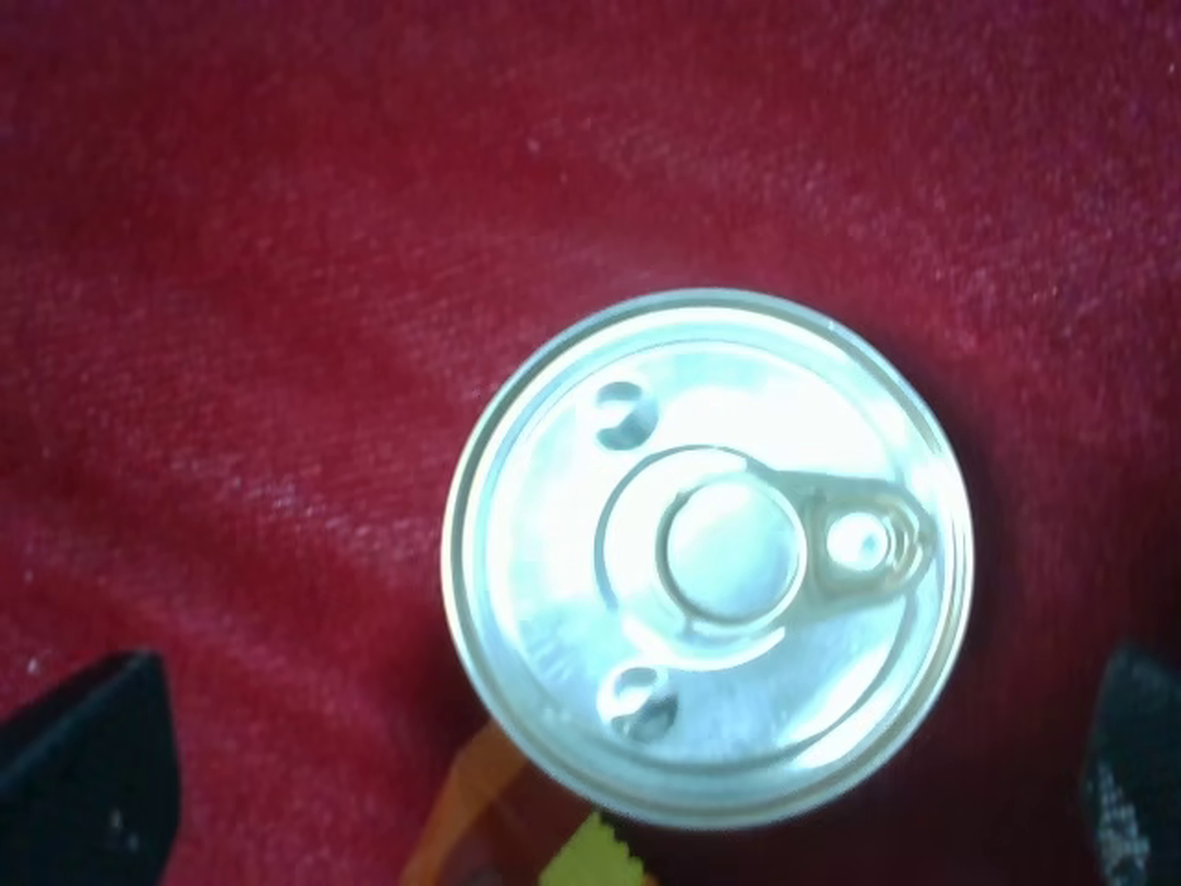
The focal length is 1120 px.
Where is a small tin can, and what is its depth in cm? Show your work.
Location: (707, 526)
Endpoints: (518, 370), (897, 749)
Span in the image = sqrt((897 - 518)^2 + (749 - 370)^2) = 536 px
Actual span ≈ 6.7 cm
Distance from the camera = focal length * actual span / span in the image = 1120 * 6.7 / 536 = 14.0 cm
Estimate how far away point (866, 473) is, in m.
0.142
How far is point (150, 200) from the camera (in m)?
0.183
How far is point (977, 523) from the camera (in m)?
0.173
